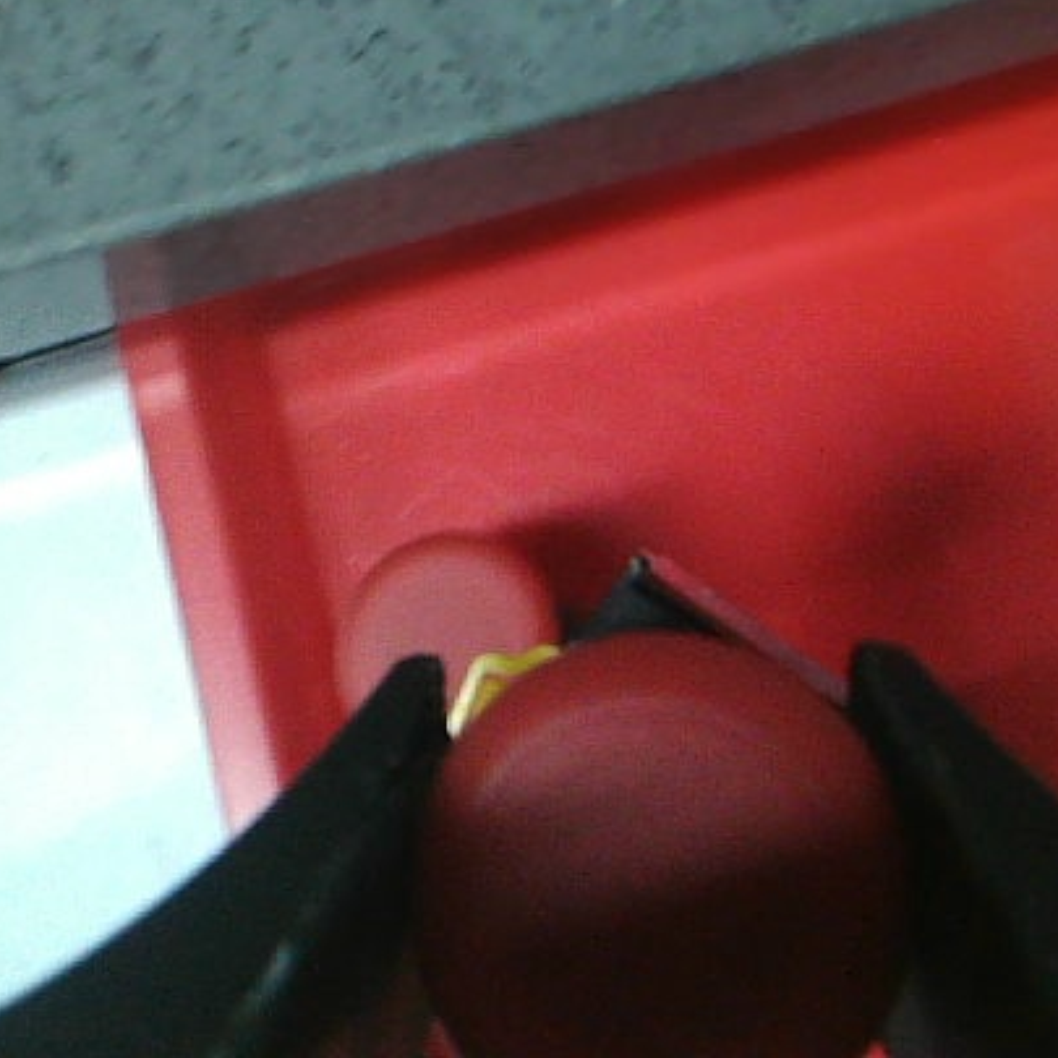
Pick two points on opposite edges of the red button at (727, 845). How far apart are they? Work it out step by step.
True size: about 3.3 cm
Edge pixels: (424, 845), (899, 845)
Apparent size = 899 - 424 = 475 px
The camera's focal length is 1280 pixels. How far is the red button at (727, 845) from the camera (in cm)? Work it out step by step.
Distance = focal length * true size / apparent size = 1280 * 3.3 / 475 = 8.9 cm
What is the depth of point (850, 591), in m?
0.292
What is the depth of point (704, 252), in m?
0.309
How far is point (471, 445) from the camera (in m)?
0.298
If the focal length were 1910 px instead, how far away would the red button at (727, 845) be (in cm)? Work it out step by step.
Distance = focal length * true size / apparent size = 1910 * 3.3 / 475 = 13.3 cm
